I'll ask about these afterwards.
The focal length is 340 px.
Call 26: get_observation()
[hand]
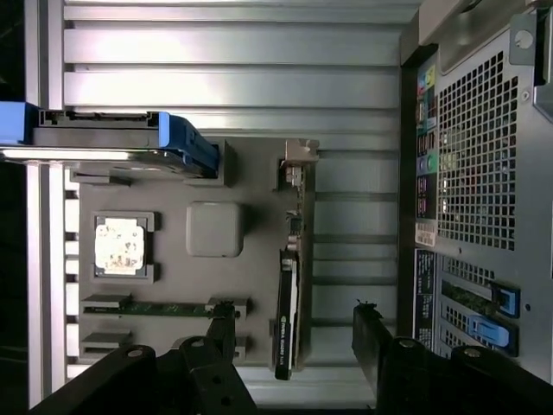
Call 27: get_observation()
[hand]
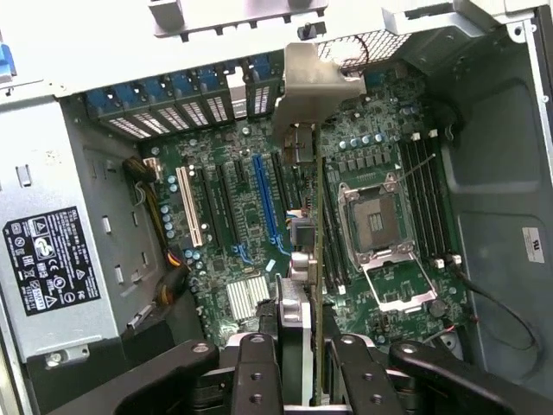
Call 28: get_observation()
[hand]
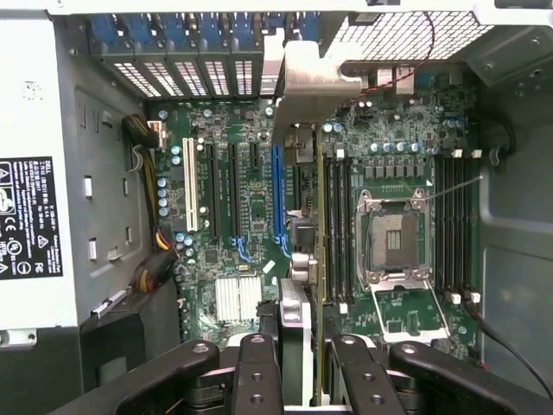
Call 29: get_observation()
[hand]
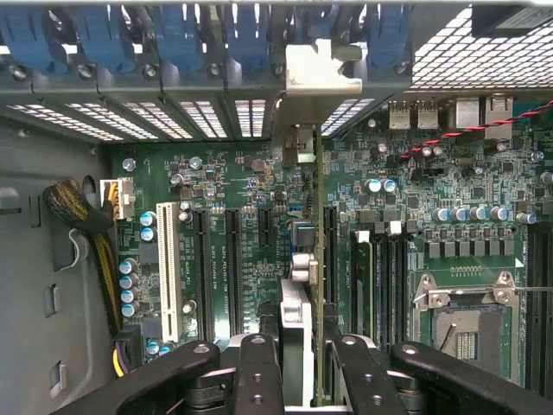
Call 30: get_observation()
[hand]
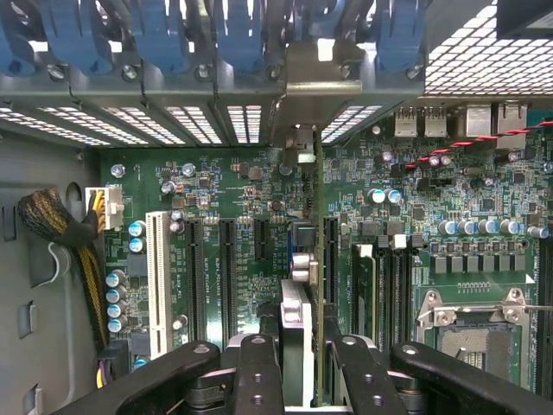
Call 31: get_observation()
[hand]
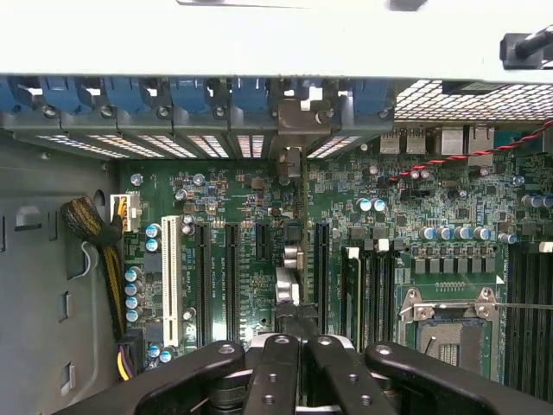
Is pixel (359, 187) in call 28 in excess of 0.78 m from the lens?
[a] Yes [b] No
b
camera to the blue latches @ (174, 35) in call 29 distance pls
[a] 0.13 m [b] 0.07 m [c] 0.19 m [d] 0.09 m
d
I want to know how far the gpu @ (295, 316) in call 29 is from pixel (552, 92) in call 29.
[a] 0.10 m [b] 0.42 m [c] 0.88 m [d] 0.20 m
d
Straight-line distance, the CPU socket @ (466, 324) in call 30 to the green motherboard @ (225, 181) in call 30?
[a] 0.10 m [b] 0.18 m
b
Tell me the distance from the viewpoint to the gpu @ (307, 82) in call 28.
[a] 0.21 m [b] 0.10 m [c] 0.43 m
b
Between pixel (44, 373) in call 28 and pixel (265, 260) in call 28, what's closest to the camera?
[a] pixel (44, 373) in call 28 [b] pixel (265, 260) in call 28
a
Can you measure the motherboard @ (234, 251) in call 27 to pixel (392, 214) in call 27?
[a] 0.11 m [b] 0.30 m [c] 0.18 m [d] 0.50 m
c
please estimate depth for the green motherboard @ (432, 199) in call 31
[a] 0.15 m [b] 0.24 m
b
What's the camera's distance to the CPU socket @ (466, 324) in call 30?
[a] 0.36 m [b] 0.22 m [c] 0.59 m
b
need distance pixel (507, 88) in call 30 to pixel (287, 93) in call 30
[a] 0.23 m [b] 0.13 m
b
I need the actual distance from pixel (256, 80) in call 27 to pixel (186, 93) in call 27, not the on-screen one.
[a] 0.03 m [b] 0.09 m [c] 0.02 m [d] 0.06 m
d
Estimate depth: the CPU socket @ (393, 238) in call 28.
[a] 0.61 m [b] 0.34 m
b
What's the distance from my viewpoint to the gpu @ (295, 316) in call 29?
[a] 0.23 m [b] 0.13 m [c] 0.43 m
b
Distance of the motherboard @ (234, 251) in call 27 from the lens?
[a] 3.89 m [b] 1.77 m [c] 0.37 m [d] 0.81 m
c
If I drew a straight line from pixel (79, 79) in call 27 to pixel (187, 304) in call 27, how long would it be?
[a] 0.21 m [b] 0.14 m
a
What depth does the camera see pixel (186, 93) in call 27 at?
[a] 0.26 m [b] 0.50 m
a
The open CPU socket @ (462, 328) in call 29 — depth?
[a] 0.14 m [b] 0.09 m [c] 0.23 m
c
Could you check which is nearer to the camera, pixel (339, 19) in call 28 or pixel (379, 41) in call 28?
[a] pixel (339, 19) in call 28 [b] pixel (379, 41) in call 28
a
